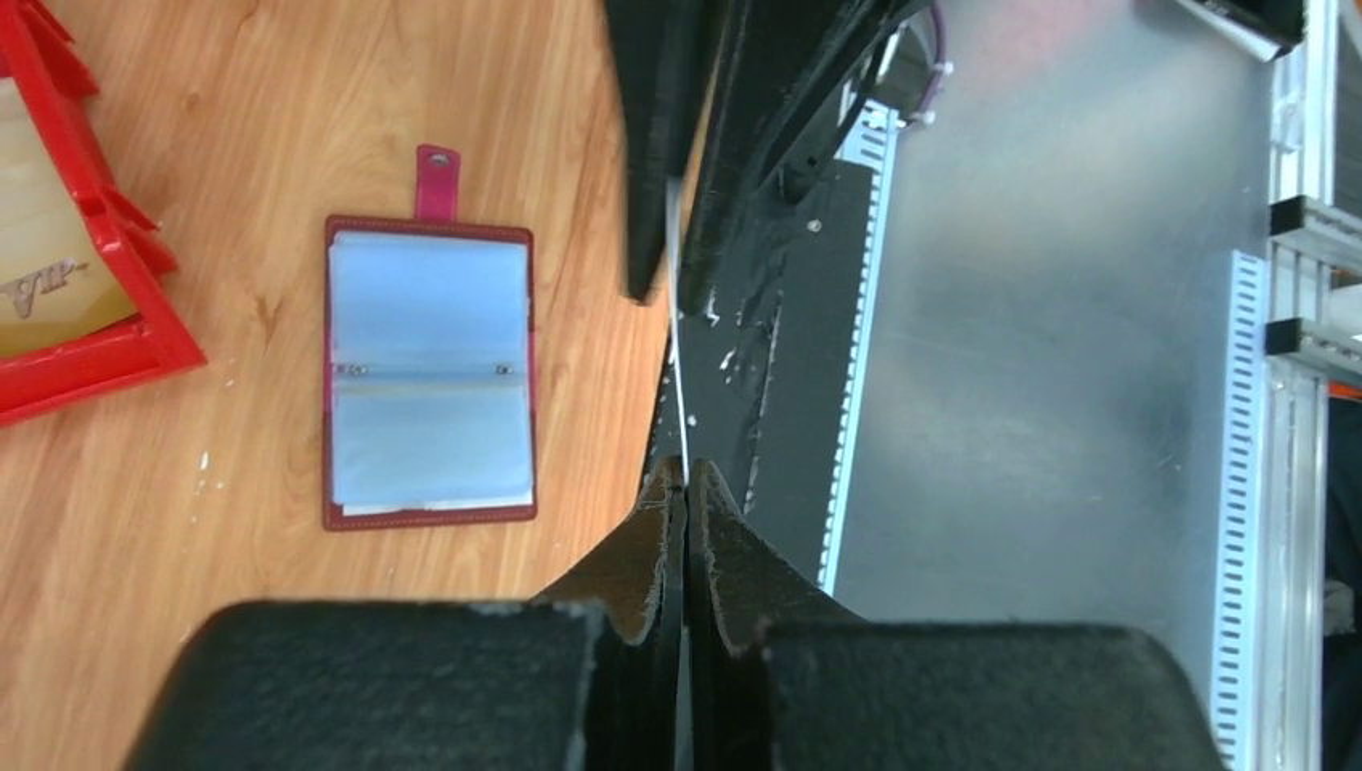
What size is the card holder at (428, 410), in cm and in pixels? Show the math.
Actual span ≈ 15.7 cm
Edge pixels: (429, 222), (429, 524)
Span in pixels = 524 − 222 = 302 px
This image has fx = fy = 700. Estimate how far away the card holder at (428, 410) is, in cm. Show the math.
Distance from the camera = focal length × actual span / span in pixels = 700 × 15.7 / 302 = 36.4 cm
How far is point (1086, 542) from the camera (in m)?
0.496
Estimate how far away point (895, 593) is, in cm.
43.8
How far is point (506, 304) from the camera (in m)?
0.371
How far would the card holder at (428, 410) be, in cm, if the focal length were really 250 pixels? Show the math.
Distance from the camera = focal length × actual span / span in pixels = 250 × 15.7 / 302 = 13.0 cm
